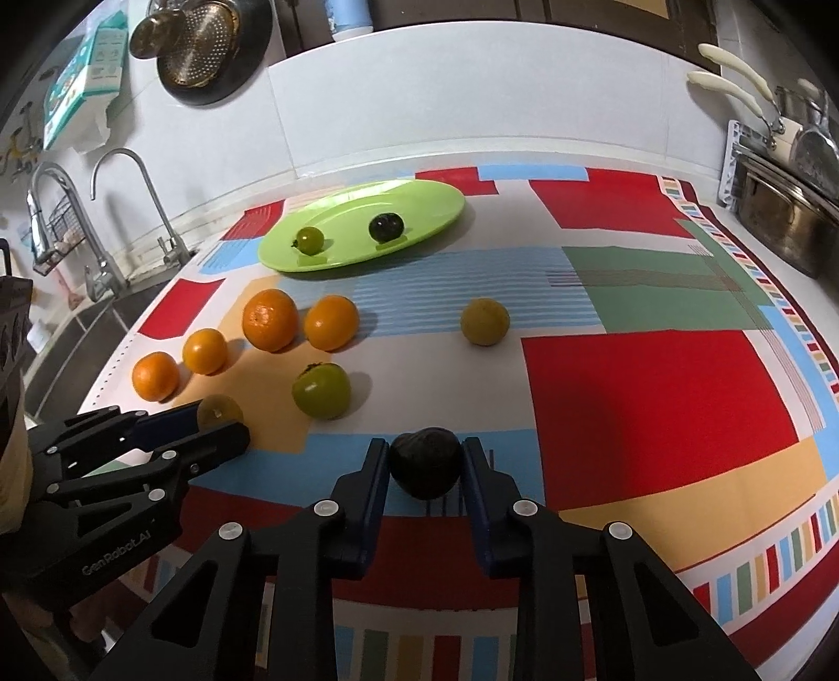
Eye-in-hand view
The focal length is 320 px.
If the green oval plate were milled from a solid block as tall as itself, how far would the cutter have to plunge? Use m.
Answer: 0.016m
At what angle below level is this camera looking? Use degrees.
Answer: 43°
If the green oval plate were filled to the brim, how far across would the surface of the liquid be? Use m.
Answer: 0.197m
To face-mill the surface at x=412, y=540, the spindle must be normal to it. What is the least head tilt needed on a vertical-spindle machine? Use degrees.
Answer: 0°
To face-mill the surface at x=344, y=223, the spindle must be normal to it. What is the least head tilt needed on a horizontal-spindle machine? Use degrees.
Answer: 88°
